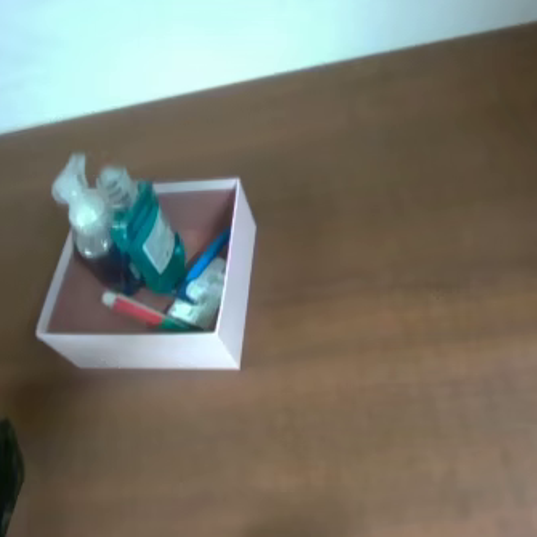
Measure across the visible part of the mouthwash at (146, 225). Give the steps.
Actual span ≈ 5.9 cm
Opposite edges: (116, 242), (164, 216)
Apparent span = √((164 - 116)² + (242 - 216)²) = 55 px
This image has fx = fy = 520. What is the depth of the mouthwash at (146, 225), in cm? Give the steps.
Distance = focal length × actual span / apparent span = 520 × 5.9 / 55 = 55.8 cm
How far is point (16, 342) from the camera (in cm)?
63.5
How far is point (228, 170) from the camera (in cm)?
72.6
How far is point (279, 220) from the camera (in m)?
0.663
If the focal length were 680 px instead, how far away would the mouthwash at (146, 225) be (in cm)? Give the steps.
Distance = focal length × actual span / apparent span = 680 × 5.9 / 55 = 72.9 cm
